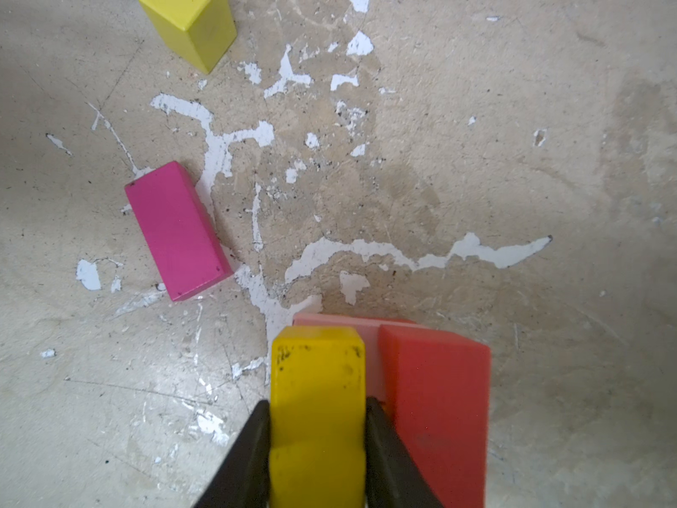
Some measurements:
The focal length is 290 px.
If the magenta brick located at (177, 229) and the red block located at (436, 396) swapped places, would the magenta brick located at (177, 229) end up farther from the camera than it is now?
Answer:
no
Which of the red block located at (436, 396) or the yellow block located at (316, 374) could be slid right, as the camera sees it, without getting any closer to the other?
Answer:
the red block
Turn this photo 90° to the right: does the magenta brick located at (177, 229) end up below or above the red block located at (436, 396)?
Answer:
above
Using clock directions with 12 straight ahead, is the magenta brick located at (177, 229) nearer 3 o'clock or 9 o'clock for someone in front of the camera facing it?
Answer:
3 o'clock
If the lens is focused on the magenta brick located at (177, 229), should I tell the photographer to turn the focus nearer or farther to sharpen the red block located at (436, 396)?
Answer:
nearer
